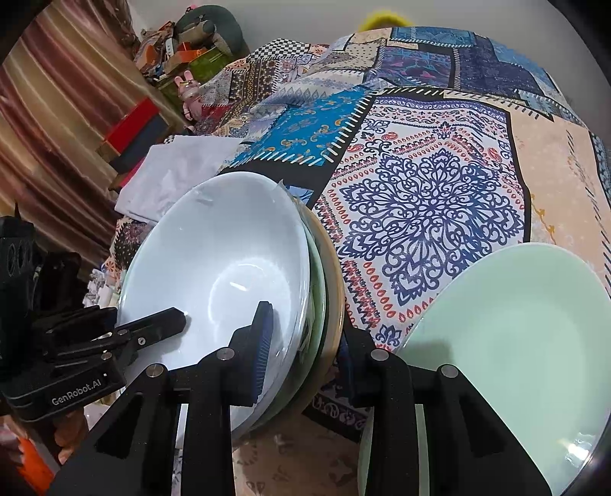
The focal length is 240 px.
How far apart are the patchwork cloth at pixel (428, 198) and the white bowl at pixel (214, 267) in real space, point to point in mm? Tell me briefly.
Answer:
Approximately 164 mm.
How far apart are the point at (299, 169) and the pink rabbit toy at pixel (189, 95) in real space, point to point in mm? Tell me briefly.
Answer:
Approximately 813 mm.
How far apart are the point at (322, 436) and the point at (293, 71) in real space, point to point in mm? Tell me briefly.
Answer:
Approximately 875 mm.
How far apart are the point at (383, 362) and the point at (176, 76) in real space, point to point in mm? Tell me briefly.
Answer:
Approximately 1589 mm.
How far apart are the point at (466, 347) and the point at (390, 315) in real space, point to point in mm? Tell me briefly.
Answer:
Approximately 50 mm.
